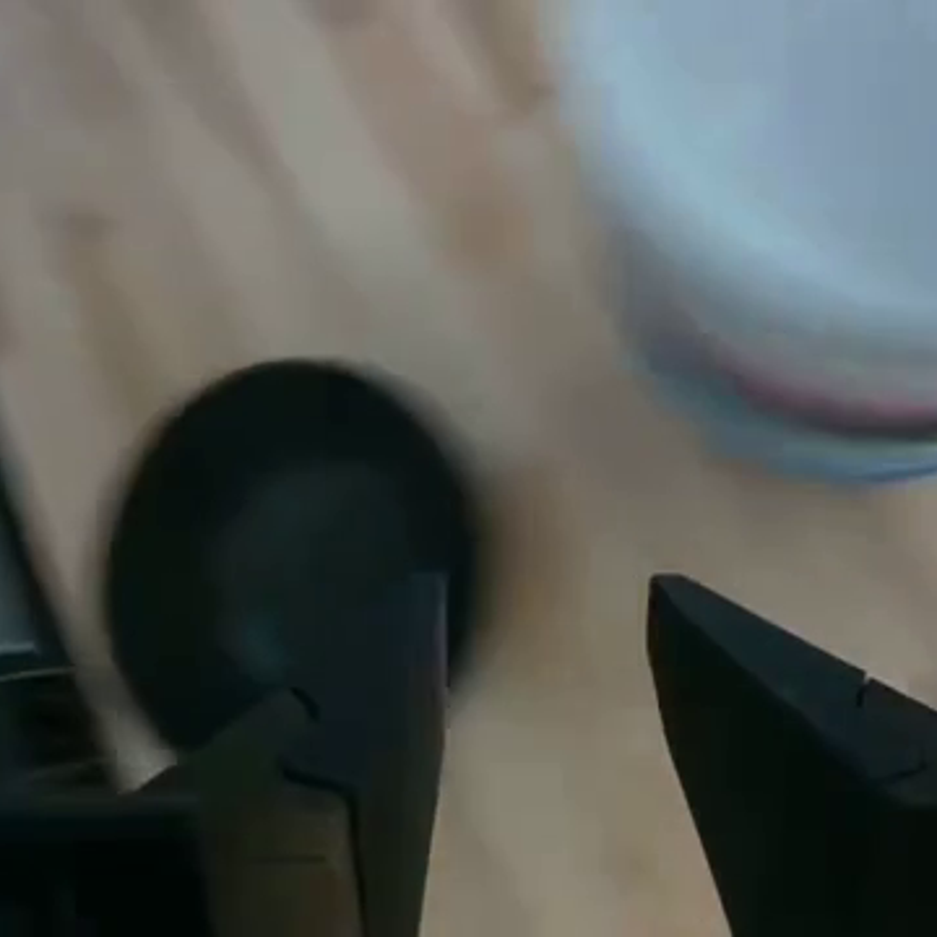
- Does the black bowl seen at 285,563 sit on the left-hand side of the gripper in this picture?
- Yes.
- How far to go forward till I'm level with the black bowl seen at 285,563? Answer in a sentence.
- The approach depth from the fingertips to the black bowl seen at 285,563 is about 21.4 centimetres.
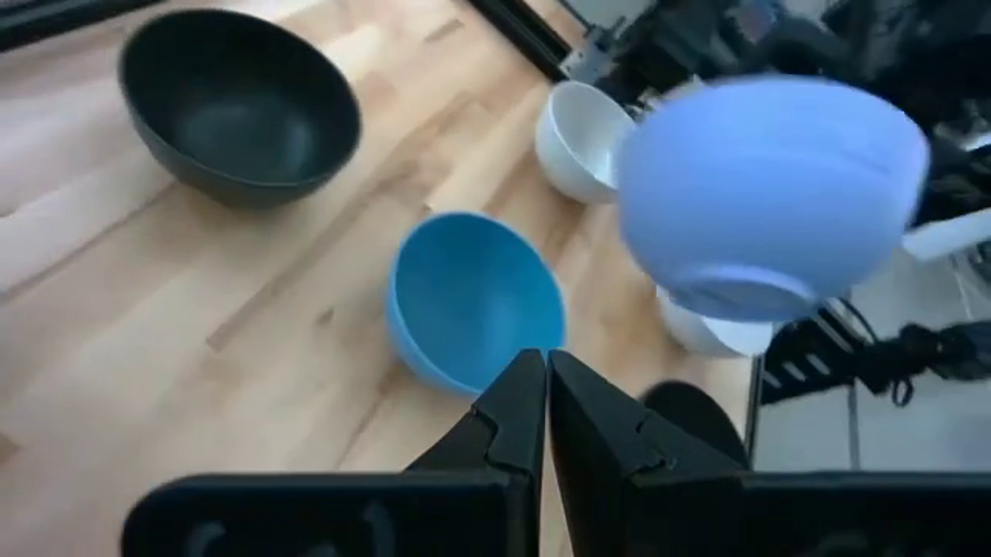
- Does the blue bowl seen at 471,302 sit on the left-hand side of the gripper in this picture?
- Yes.
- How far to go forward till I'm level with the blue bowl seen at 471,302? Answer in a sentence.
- The approach depth from the fingertips to the blue bowl seen at 471,302 is about 29.9 centimetres.
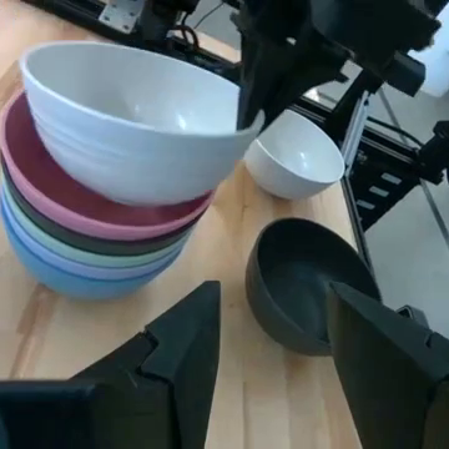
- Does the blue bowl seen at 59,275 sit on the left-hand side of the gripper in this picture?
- Yes.
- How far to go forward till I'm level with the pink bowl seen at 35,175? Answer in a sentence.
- The approach depth from the fingertips to the pink bowl seen at 35,175 is about 14.6 centimetres.
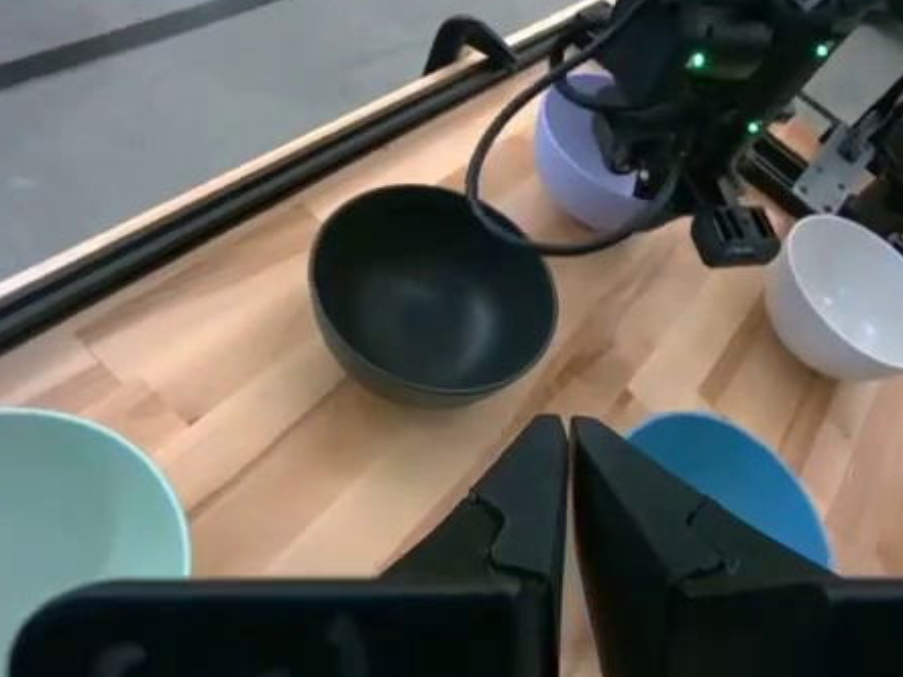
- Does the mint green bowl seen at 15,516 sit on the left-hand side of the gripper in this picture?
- Yes.
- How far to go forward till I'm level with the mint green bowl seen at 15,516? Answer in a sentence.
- The approach depth from the fingertips to the mint green bowl seen at 15,516 is about 14.7 centimetres.
